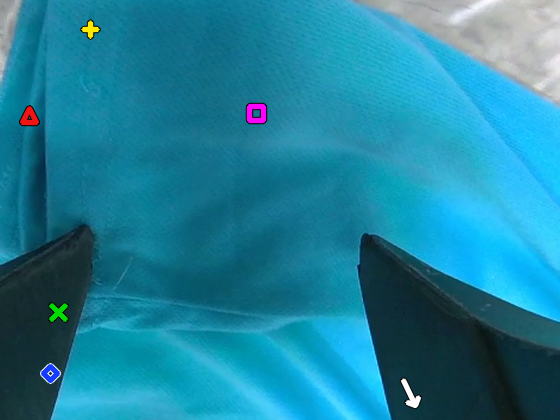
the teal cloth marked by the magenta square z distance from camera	0.15 meters
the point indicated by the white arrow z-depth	0.11 meters
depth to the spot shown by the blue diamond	0.12 meters
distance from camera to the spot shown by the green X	0.12 meters
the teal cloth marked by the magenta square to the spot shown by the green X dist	0.08 meters
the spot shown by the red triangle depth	0.13 meters
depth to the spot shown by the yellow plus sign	0.12 meters
